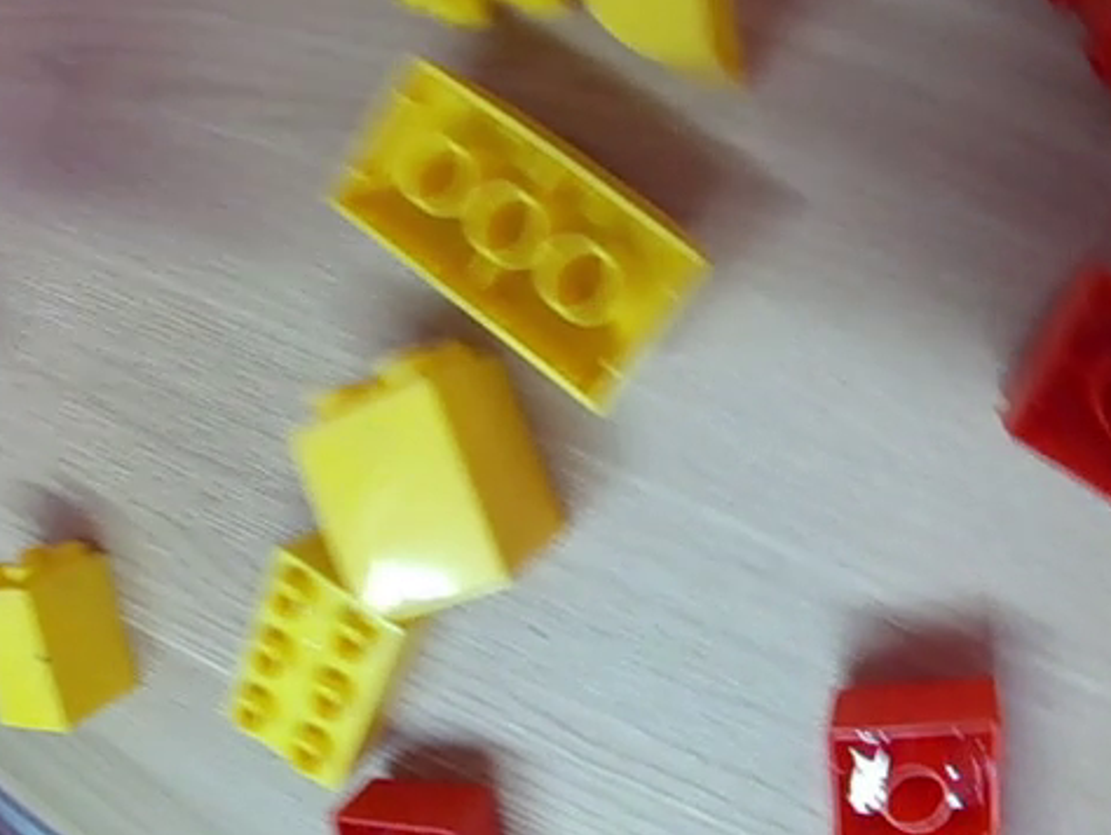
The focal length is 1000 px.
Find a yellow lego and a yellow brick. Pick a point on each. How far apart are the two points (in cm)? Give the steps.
Yellow lego: pixel (521, 231), depth: about 16.4 cm
Yellow brick: pixel (418, 458), depth: about 16.6 cm
Offset in the image plane: about 4.3 cm
Depth offset = 16.6 - 16.4 = 0.2 cm
Straight-line distance = sqrt(offset in the image plane^2 + depth offset^2) = sqrt(4.3^2 + 0.2^2) = 4.3 cm
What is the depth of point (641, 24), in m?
0.135
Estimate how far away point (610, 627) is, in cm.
19.8
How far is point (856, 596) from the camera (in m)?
0.181
